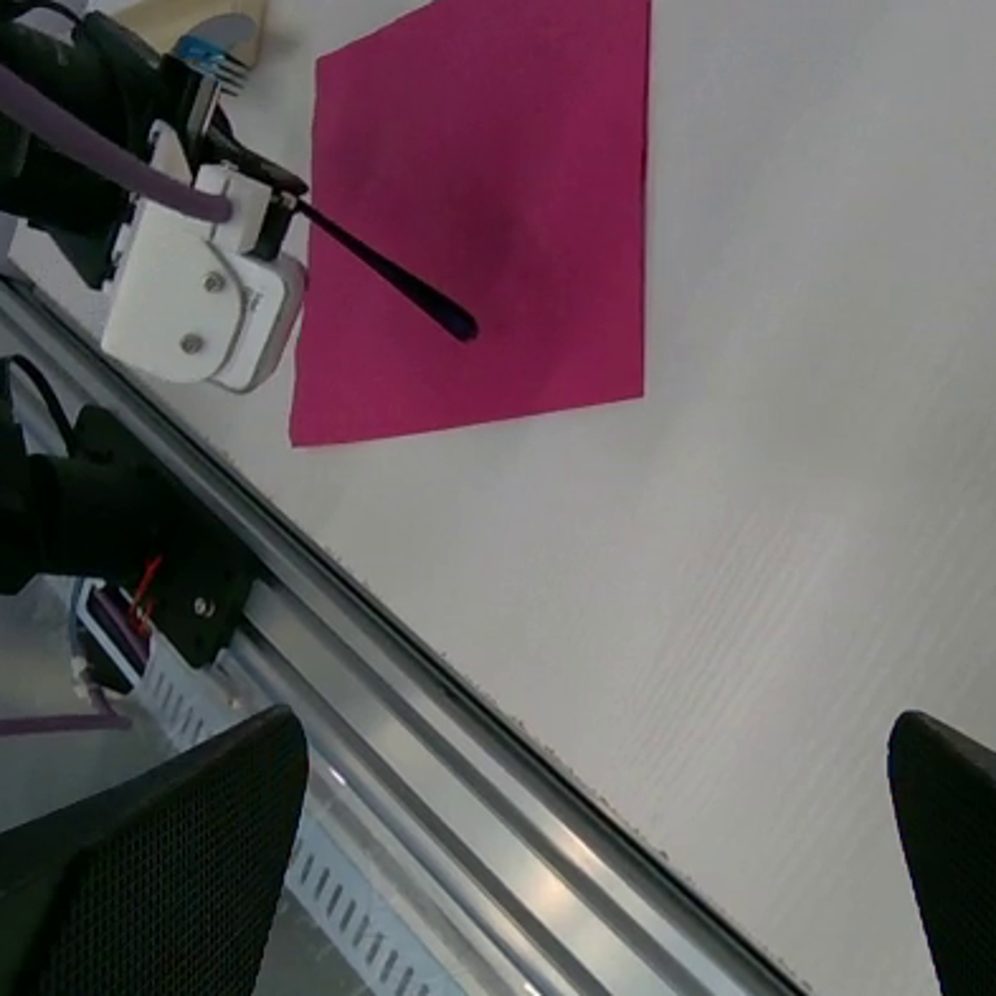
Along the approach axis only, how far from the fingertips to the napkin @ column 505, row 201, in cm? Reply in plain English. Moving straight along its axis, the tool tip reaches the level of the napkin @ column 505, row 201 after 31.7 cm.
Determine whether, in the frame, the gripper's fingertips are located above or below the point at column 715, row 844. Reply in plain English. The gripper's fingertips appear above the point at column 715, row 844 in the frame.
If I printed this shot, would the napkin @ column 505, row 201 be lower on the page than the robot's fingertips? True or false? False.
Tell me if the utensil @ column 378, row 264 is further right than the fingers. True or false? False.
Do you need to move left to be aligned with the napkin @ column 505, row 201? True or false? True.
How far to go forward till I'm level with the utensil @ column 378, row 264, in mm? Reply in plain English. To be level with the utensil @ column 378, row 264, the gripper must still advance 310 mm.
